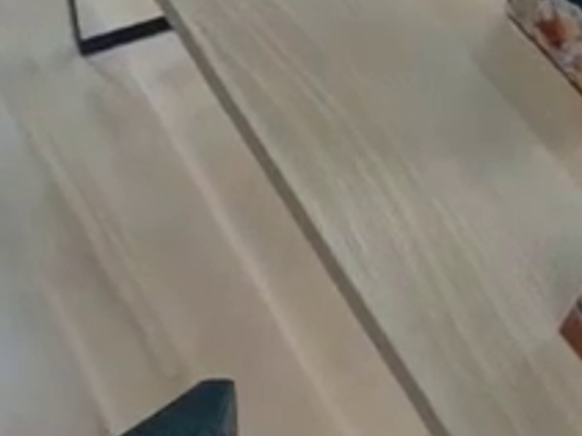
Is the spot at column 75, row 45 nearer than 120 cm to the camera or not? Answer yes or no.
Yes.
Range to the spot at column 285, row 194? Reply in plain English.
The camera is 29.5 cm from the spot at column 285, row 194.
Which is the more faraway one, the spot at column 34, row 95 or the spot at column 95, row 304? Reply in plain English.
The spot at column 34, row 95, I'd say.
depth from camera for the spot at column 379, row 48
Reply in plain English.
It's roughly 33.0 cm from the lens.
